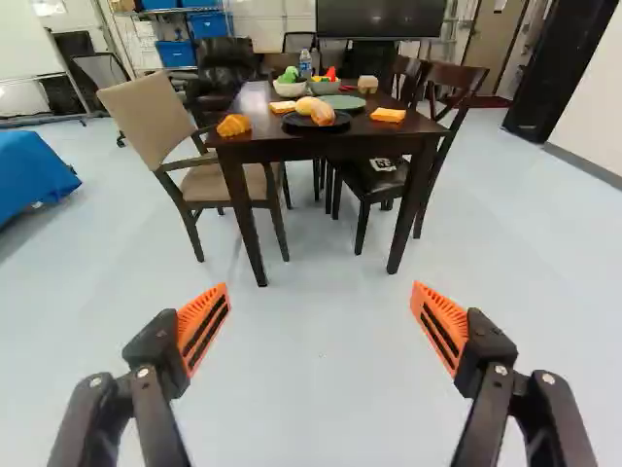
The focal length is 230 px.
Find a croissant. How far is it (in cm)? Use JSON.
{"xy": [233, 125], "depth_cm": 72.0}
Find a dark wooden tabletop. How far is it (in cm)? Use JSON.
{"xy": [293, 146], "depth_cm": 74.4}
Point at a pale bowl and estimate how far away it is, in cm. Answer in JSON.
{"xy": [291, 89], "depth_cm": 111.6}
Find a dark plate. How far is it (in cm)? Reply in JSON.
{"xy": [335, 125], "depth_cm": 77.5}
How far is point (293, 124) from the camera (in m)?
0.787
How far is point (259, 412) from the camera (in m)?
0.823
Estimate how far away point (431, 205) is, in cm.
176.1
